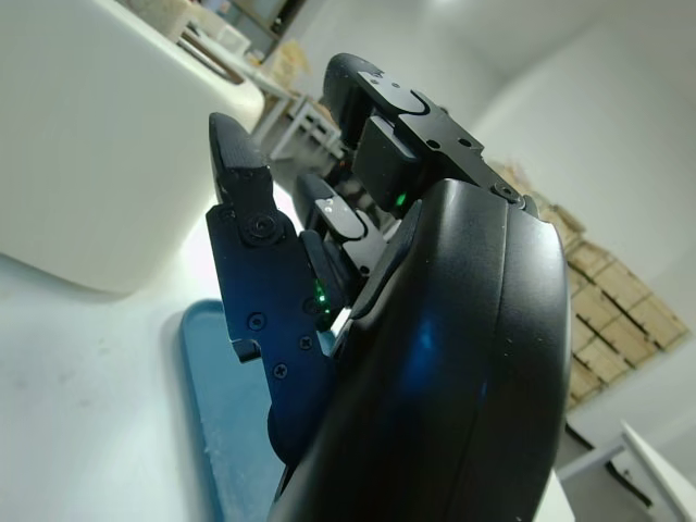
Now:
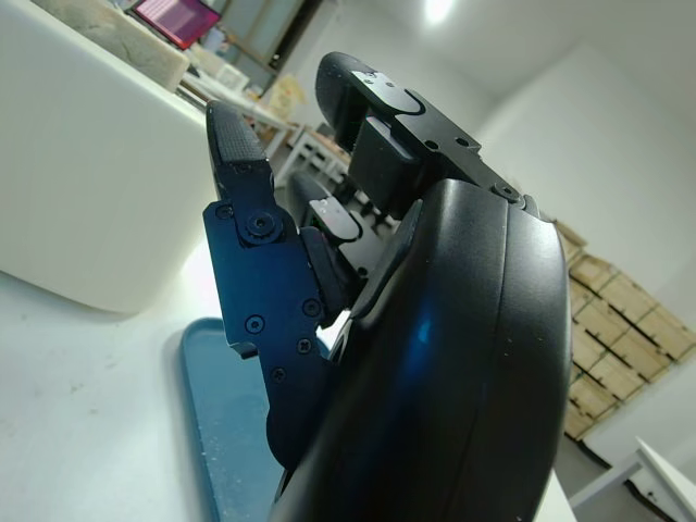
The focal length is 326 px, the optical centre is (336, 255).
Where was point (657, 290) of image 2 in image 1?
[651, 280]
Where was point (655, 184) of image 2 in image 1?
[658, 173]
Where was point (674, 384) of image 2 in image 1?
[659, 371]
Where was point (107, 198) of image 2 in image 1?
[97, 165]
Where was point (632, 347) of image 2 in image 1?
[621, 333]
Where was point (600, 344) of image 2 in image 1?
[590, 329]
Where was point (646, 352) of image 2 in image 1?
[634, 339]
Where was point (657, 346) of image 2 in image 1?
[646, 333]
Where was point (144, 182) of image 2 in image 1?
[140, 148]
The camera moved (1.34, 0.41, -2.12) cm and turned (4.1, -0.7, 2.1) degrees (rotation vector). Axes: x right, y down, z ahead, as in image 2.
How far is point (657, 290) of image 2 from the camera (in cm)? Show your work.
Match in image 1: (651, 280)
Lens distortion: small
Without the rotation = (651, 280) rotated by (-4.1, 0.7, -2.1) degrees = (662, 292)
Disparity in x = 662 - 657 = 5 px, too small to triangulate
Depth by eye ~ 315.2 cm
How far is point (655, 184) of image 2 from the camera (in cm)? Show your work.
Match in image 1: (658, 173)
Lens distortion: too large to triangulate
Depth by eye ~ 320.4 cm
